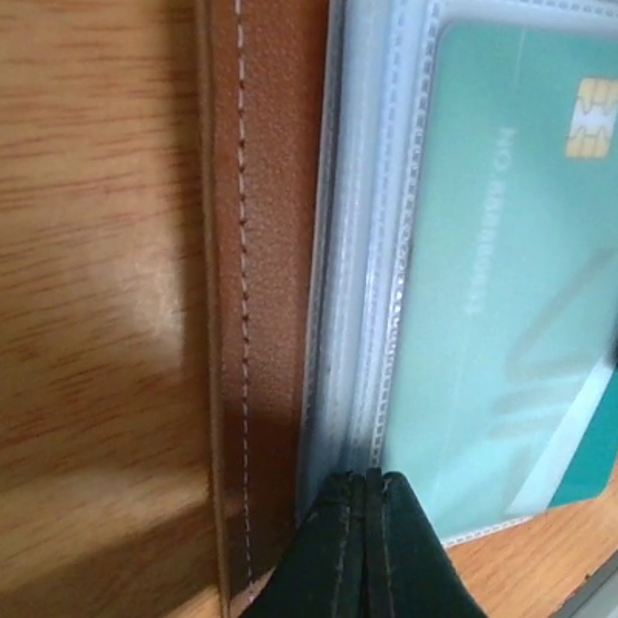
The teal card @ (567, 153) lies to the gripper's right.
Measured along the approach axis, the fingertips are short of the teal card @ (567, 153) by 0.015 m.
